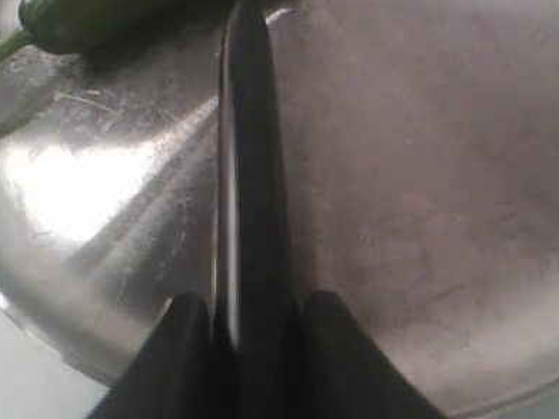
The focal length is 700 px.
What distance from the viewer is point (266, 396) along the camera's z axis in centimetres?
11.0

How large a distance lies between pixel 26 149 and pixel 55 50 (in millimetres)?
31

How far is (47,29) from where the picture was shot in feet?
0.652

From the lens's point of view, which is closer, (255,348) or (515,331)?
(255,348)

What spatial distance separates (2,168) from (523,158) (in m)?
0.151

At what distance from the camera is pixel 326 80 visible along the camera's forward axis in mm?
210

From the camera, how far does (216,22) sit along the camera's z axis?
0.216 meters

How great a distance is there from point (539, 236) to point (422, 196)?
0.104 feet

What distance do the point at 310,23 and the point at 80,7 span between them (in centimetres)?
6.9

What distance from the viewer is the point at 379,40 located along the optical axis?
0.213 meters

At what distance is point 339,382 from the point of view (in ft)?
0.296

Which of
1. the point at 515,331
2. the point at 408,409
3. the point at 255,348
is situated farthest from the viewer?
the point at 515,331

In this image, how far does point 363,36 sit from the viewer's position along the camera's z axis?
21.4 centimetres

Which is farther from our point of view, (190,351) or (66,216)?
(66,216)

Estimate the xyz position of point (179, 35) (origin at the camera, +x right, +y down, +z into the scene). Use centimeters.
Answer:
(-3.1, -5.4, 21.6)

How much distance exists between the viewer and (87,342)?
189 millimetres

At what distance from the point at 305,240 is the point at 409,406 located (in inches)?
4.41

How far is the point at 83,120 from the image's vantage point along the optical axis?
0.690 feet

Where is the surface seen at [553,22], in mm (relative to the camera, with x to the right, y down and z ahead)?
(80, -55, 211)

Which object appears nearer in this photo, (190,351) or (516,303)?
(190,351)

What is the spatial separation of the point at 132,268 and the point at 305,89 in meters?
0.073

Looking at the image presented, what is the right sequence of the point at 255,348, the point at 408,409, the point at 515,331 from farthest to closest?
the point at 515,331 > the point at 255,348 > the point at 408,409

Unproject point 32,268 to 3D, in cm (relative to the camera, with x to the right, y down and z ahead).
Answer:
(-7.1, 1.7, 19.8)
